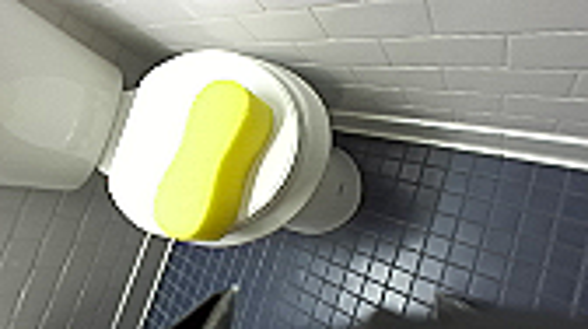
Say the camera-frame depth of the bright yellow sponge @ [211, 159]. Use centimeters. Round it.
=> Somewhere near 41 cm.
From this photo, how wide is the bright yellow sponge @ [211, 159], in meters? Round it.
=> Approximately 0.11 m.
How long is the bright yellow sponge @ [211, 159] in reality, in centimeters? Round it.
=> 22 cm or so.
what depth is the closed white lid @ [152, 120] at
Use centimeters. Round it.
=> That's 64 cm.
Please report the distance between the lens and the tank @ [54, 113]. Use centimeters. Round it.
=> About 67 cm from the camera.
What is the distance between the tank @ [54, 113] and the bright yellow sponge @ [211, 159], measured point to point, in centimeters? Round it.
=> roughly 49 cm
